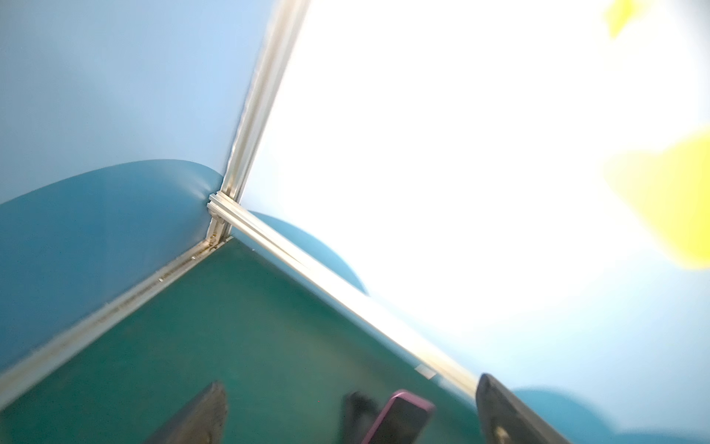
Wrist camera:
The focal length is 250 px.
(1) What's the forward offset of the purple-edged phone from the fingertips along the tool axis? Measure in cm. Leave out the unit.
Solution: 15.1
(2) Which way and how far, horizontally and vertically, to line the fingers up with the purple-edged phone? Measure in cm. Leave out the unit. Use signs: + is right and down.
Solution: [7.9, 27.3]
